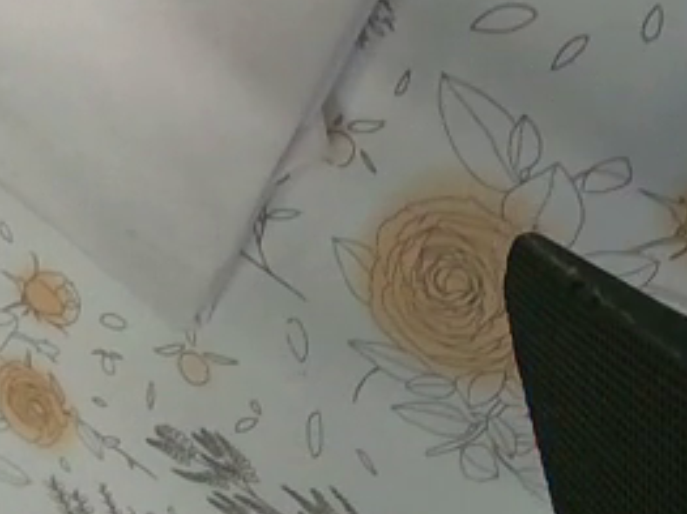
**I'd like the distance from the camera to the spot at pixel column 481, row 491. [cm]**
about 23.7 centimetres

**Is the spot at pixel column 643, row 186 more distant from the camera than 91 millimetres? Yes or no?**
yes

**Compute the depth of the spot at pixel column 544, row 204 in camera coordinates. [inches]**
about 8.0 inches

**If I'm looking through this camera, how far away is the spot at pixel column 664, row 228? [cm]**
about 19.6 centimetres

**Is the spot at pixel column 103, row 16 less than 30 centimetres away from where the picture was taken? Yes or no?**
yes

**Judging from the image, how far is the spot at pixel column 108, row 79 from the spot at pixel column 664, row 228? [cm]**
about 11.3 centimetres

